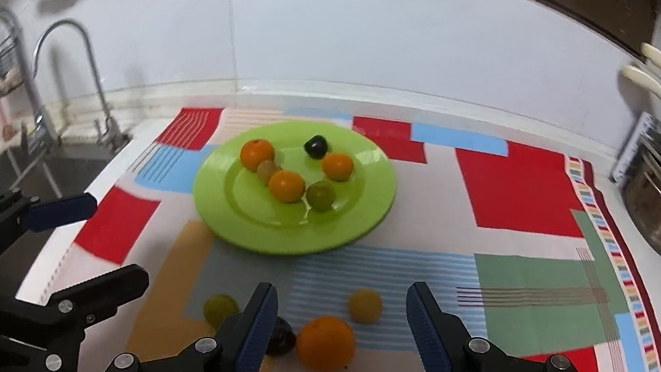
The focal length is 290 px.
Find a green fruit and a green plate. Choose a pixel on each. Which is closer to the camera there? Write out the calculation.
Green fruit: at (219, 306), depth ≈ 19.2 cm
Green plate: at (237, 207), depth ≈ 28.7 cm
Comparison: 19.2 < 28.7
Answer: green fruit
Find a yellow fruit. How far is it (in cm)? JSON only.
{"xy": [325, 345], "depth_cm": 17.0}
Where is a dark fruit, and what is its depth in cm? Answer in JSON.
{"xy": [283, 336], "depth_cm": 18.1}
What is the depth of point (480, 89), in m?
0.374
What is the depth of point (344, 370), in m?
0.188
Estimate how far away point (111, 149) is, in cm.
39.4
